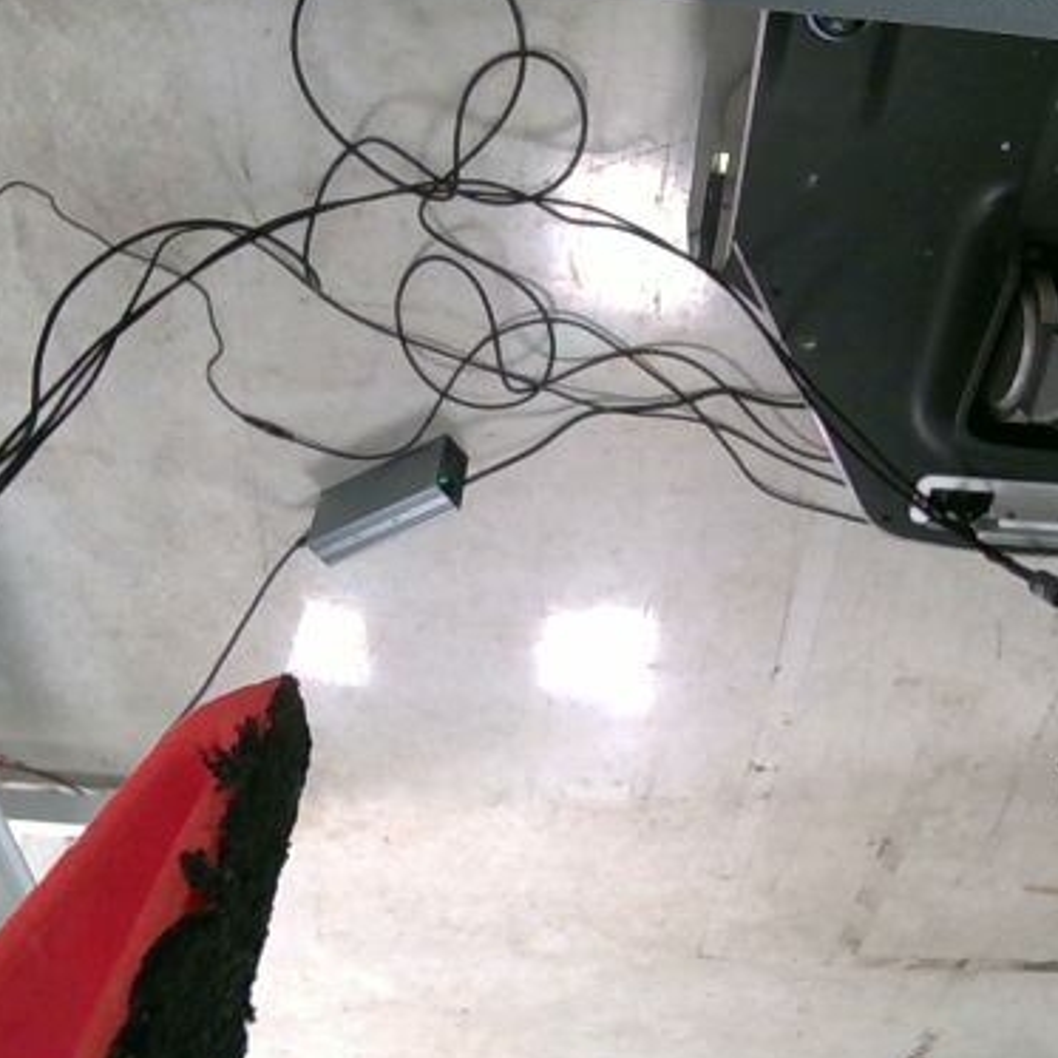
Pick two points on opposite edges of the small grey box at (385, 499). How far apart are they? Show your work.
Actual span ≈ 21.9 cm
Edge pixels: (307, 535), (467, 463)
Apparent span = √((467 − 307)² + (535 − 463)²) = 175 px
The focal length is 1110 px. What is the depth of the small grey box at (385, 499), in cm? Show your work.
Depth = focal length × actual span ÷ apparent span = 1110 × 21.9 ÷ 175 = 138.9 cm
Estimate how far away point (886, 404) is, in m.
0.949
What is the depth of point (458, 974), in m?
2.367
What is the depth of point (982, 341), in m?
0.895
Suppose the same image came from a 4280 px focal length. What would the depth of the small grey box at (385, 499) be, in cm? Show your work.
Depth = focal length × actual span ÷ apparent span = 4280 × 21.9 ÷ 175 = 535.6 cm
